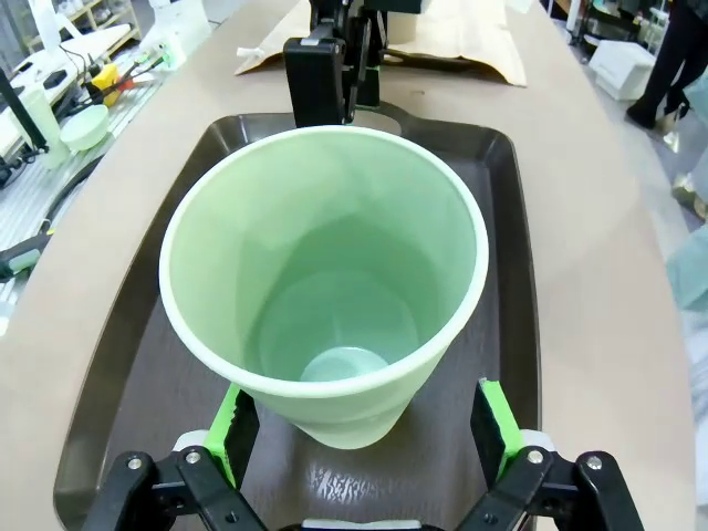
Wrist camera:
- what's the real distance the surface at (152, 184) to the surface at (673, 125)
Say it as you would aloud.
- Two hundred fifty-five centimetres
- what's the real distance the surface at (599, 242) to the surface at (641, 164)
Say it as you would aloud.
- One hundred ninety-three centimetres
- what's the real distance the surface at (87, 56) to the surface at (114, 446)
Say it as you would aloud.
- One hundred ten centimetres
